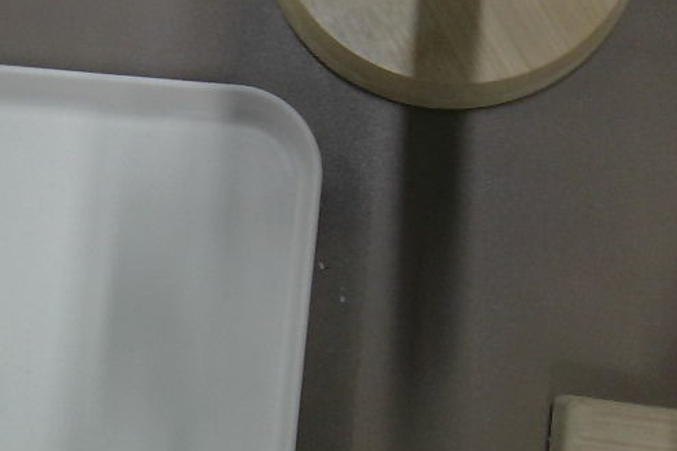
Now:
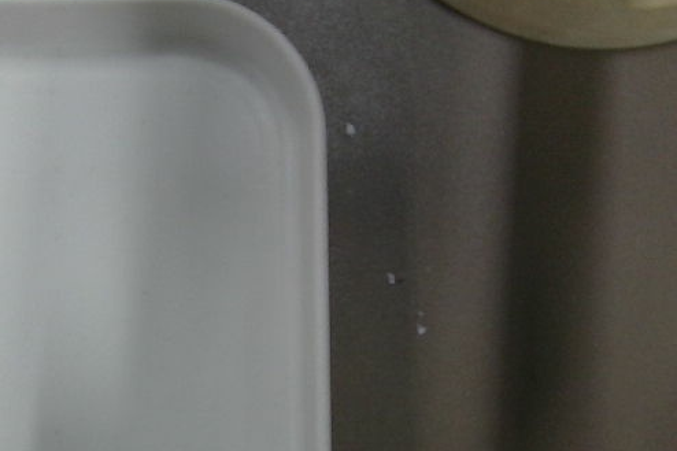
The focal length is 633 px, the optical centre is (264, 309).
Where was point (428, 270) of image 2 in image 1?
[344, 258]
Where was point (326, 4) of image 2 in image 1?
[276, 88]
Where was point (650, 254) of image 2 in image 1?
[495, 243]
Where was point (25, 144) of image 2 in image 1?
[84, 184]
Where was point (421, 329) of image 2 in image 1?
[340, 296]
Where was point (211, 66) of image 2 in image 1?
[202, 130]
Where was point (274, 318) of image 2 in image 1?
[244, 291]
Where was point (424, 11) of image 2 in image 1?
[340, 90]
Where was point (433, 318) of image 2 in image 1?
[348, 289]
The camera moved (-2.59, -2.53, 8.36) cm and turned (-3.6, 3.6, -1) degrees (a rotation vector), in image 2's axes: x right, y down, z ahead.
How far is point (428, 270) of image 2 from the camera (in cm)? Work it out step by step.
In image 1: (344, 258)
Lens distortion: small
Without the rotation = (344, 258) rotated by (3.6, -3.6, 1) degrees = (305, 219)
Shift in x = 305 - 428 = -123 px
Pixels from centre = 305 - 264 = 41 px
Depth = (focal length · move right - pixels from centre · move ahead) / shift = (633 · (-2.59) - 41 · 8.36) / (-123) = (-1639.47 - 342.76) / (-123) = -1982.23 / (-123) = 16.1 cm
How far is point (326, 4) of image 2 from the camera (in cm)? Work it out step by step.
In image 1: (276, 88)
Lens distortion: small
Without the rotation = (276, 88) rotated by (3.6, -3.6, 1) degrees = (240, 42)
Shift in x = 240 - 326 = -86 px
Pixels from centre = 240 - 264 = -24 px
Depth = (focal length · move right - pixels from centre · move ahead) / shift = (633 · (-2.59) - (-24) · 8.36) / (-86) = (-1639.47 - (-200.64)) / (-86) = -1438.83 / (-86) = 16.7 cm
